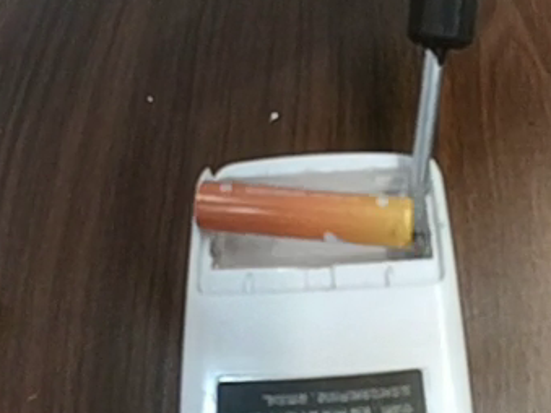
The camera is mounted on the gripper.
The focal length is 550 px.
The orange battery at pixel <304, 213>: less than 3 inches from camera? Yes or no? No.
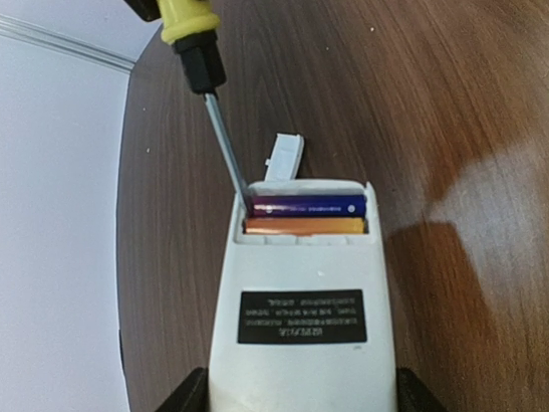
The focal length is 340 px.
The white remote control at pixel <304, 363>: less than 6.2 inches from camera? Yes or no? Yes.
